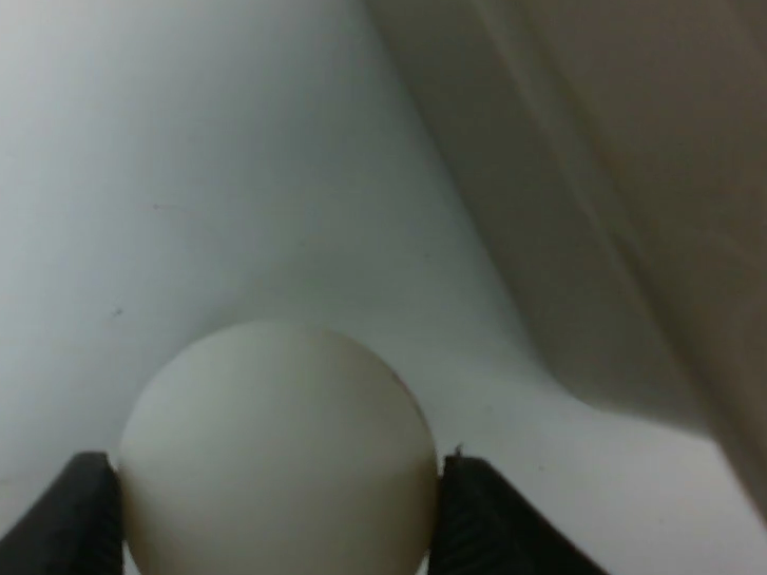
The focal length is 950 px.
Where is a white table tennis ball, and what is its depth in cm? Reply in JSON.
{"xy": [275, 451], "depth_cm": 10.6}
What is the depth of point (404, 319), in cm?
14.9
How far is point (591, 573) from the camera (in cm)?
8.8
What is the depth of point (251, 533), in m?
0.105
